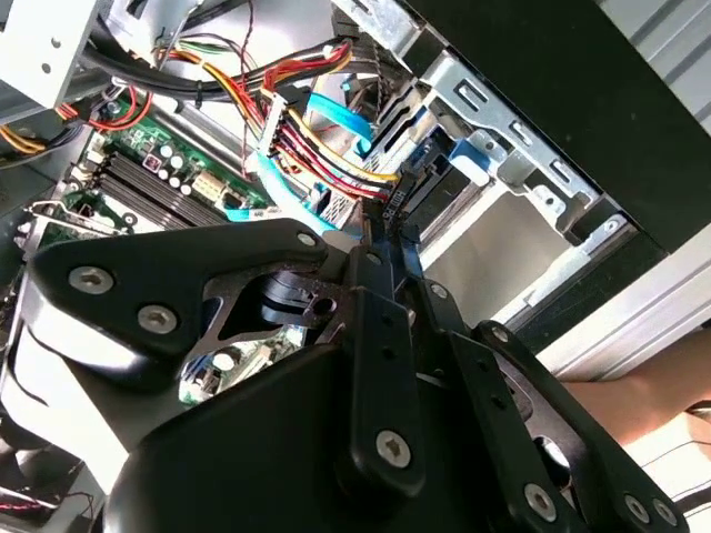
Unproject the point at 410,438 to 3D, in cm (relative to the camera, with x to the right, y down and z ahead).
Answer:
(0.9, 2.7, 6.7)

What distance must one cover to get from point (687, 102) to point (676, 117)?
0.219 metres

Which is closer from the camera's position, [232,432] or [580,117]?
[232,432]

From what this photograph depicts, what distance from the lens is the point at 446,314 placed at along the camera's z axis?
11.7cm

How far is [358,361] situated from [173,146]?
28.5 cm

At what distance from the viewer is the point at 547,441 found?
0.101m

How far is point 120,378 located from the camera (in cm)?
6.7

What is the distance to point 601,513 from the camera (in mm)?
79

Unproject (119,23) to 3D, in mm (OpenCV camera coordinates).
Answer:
(-127, -130, 235)

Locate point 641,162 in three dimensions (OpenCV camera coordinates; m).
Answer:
(0.102, -0.036, 0.154)

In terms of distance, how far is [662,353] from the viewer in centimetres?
43.6

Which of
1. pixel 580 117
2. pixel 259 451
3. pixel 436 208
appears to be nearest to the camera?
pixel 259 451

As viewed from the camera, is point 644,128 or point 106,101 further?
point 106,101

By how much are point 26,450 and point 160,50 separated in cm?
29.3

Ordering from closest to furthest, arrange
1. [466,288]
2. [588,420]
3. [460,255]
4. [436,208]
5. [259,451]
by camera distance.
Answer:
1. [259,451]
2. [588,420]
3. [436,208]
4. [466,288]
5. [460,255]

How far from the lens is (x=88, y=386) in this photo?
0.065 m

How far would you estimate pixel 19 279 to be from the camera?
0.369m

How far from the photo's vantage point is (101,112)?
297 millimetres

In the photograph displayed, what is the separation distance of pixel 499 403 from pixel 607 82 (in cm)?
11.5

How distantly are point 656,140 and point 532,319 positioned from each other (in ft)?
0.269

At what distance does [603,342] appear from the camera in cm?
42.1

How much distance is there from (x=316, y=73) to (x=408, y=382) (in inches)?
7.80
